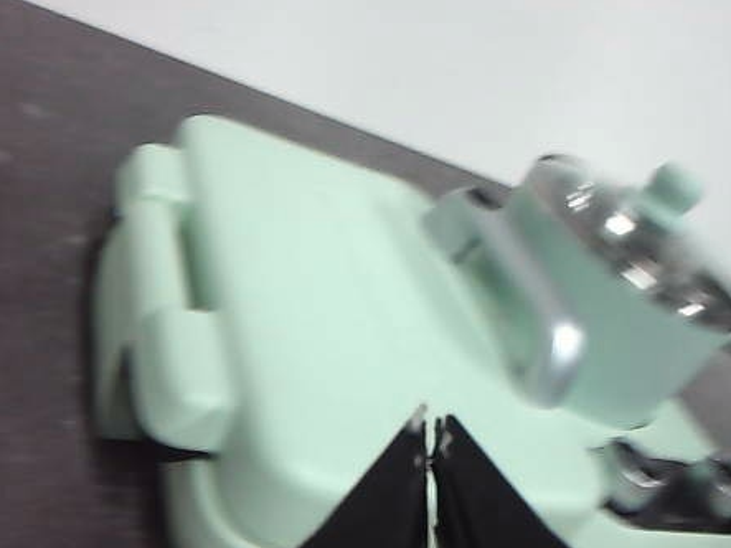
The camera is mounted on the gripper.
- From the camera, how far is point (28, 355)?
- Approx. 34.2 cm.
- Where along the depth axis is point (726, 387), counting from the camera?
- Approx. 75.1 cm.
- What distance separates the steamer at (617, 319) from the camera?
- Approx. 38.9 cm.
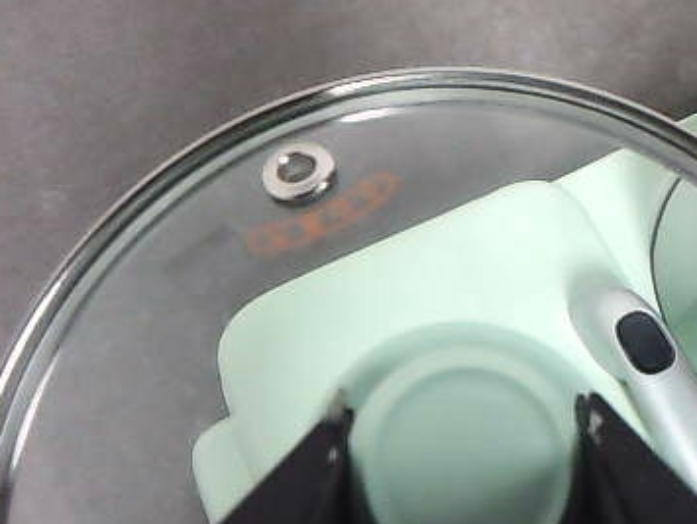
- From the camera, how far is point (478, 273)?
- Approx. 35.7 cm.
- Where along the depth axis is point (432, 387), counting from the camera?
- Approx. 11.1 cm.
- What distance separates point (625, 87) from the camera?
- Approx. 47.4 cm.
